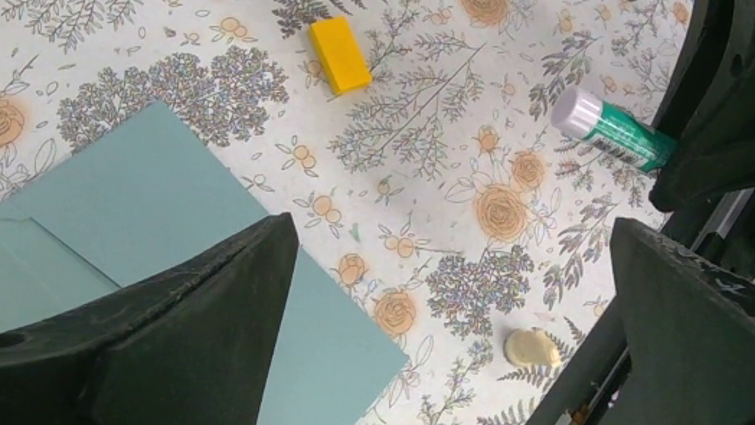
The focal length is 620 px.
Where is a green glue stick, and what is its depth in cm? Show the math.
Location: (590, 118)
Edges: (556, 103), (668, 159)
Size in pixels = sqrt((668 - 556)^2 + (159 - 103)^2) = 125 px
Physical size ≈ 5.4 cm
Depth = focal length * physical size / size in pixels = 620 * 5.4 / 125 = 26.8 cm
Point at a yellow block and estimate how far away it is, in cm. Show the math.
Location: (336, 45)
Edges: (324, 20), (354, 88)
Size in pixels = sqrt((354 - 324)^2 + (88 - 20)^2) = 74 px
Physical size ≈ 5.1 cm
Depth = focal length * physical size / size in pixels = 620 * 5.1 / 74 = 42.7 cm
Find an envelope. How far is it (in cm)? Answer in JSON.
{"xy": [140, 200], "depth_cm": 34.9}
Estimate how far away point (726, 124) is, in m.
0.239
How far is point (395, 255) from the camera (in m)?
0.405
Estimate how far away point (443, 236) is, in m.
0.422
